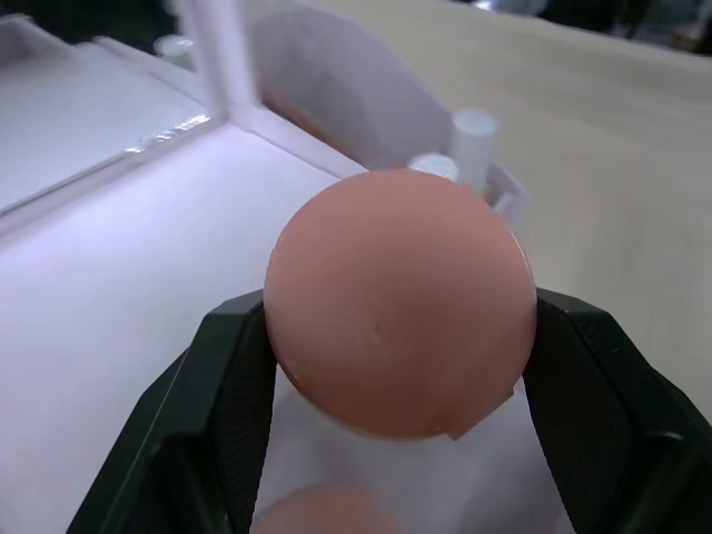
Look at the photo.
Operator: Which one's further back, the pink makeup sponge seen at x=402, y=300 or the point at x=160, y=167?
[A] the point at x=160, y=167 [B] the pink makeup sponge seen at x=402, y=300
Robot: [A]
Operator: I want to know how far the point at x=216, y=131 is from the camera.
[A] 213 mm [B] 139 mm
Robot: [A]
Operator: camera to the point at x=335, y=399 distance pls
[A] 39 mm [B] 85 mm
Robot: [B]
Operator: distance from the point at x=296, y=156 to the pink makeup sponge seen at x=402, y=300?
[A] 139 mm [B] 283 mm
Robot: [A]
